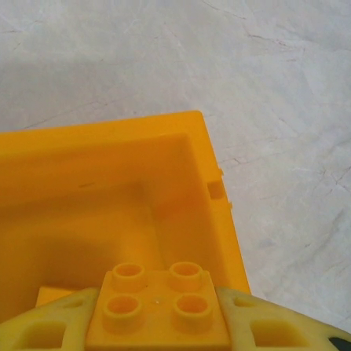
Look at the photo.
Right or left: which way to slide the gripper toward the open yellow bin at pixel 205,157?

right

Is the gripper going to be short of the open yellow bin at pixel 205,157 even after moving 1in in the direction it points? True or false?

true

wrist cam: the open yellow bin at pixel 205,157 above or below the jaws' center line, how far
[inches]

up 1.1in

